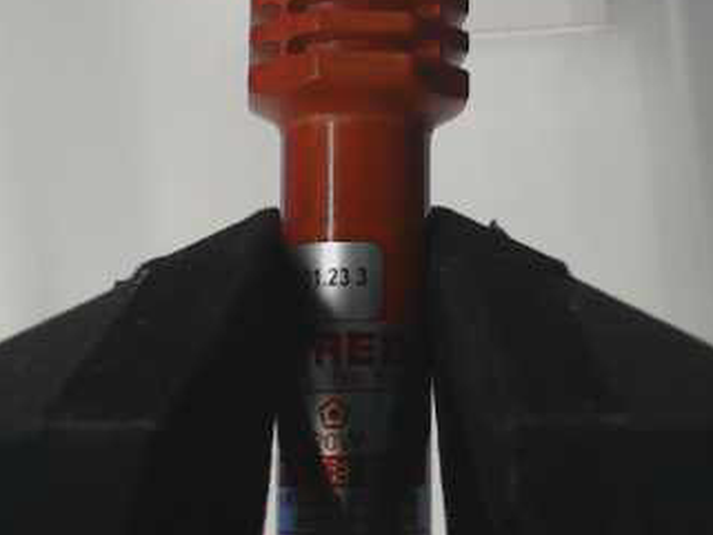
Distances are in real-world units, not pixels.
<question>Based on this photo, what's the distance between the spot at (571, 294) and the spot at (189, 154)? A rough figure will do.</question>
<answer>6 inches</answer>
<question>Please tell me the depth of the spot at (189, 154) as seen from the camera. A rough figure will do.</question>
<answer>10 inches</answer>
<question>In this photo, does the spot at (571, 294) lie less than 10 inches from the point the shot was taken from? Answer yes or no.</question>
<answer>yes</answer>
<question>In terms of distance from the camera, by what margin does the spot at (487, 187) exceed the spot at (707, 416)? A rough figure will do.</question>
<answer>7 inches</answer>
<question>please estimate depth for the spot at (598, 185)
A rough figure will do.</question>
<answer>10 inches</answer>
